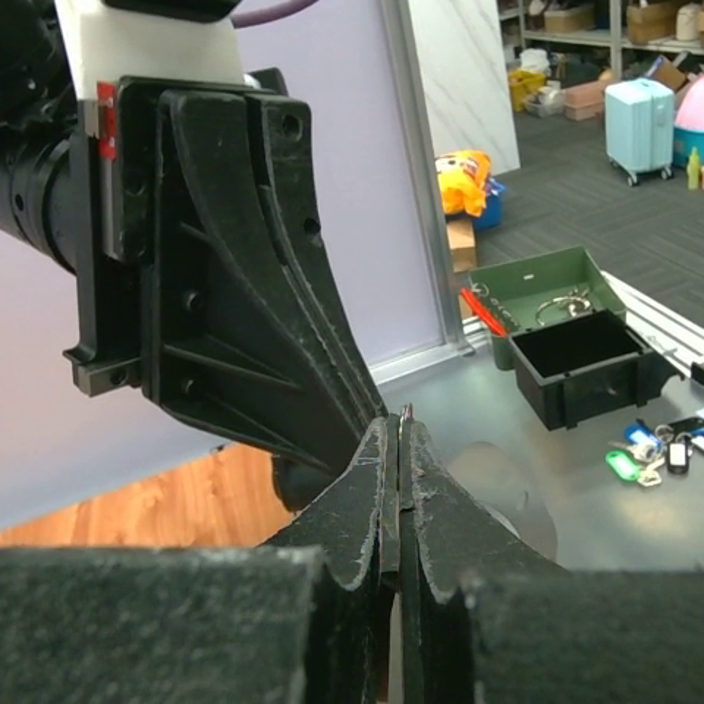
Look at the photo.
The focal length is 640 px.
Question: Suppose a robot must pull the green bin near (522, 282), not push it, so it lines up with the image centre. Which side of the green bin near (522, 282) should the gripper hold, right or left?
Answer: Left.

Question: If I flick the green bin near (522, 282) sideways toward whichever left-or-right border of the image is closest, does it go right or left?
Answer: Right.

